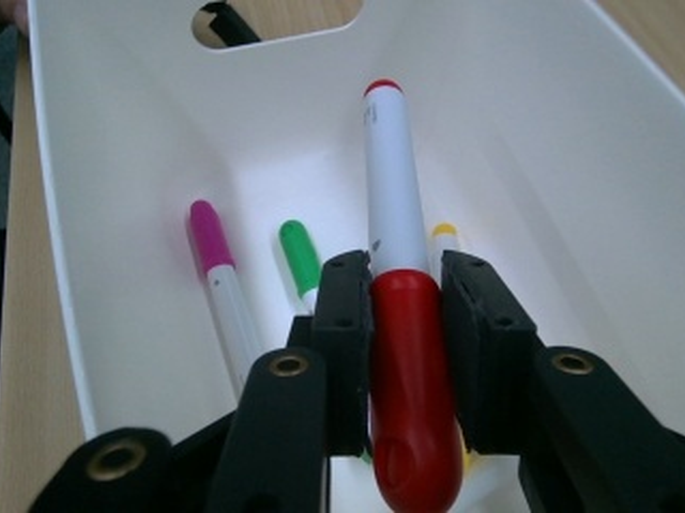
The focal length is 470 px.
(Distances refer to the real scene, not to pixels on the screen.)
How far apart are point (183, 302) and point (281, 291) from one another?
61 mm

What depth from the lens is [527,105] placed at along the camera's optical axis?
21.0 cm

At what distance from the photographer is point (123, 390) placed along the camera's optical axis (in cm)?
11.2

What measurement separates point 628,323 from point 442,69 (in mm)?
159

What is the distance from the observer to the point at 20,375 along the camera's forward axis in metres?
0.24

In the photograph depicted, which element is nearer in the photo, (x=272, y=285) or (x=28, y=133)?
(x=272, y=285)

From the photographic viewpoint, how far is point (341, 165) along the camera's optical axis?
29.9 centimetres

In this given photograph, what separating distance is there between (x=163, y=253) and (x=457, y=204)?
0.551 feet

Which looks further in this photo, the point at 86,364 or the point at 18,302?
the point at 18,302

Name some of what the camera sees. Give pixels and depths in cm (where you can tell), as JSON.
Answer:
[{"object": "white bin", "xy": [609, 161], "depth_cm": 17.6}, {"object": "red cap", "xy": [412, 375]}]

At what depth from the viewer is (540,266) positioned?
0.773 feet

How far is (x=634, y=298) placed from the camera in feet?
0.60

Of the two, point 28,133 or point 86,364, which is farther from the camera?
point 28,133

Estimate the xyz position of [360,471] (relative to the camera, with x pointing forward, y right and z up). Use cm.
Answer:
(22.0, 0.9, -10.2)

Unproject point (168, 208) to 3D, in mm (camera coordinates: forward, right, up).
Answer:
(246, -90, 25)

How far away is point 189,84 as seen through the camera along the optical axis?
0.23 meters

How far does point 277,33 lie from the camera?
0.36 m

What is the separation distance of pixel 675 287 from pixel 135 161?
0.736 feet
